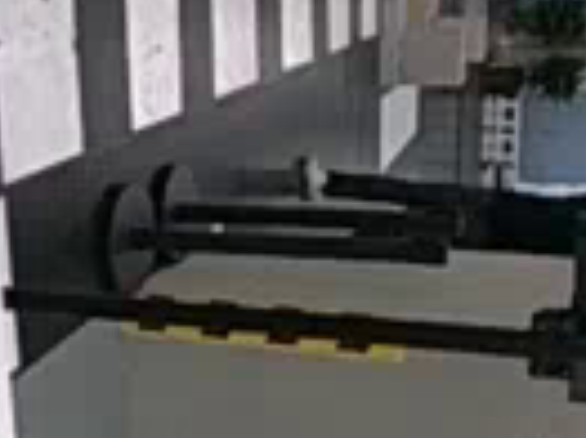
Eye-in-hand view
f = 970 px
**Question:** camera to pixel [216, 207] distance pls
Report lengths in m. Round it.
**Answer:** 2.98 m

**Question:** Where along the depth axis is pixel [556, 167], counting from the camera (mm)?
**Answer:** 11688 mm

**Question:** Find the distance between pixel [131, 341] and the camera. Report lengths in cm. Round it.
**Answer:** 277 cm

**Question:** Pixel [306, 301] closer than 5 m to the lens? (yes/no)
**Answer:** yes

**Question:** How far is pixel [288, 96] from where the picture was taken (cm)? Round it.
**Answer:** 447 cm

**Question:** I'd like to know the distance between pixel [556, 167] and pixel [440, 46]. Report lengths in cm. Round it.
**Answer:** 479 cm

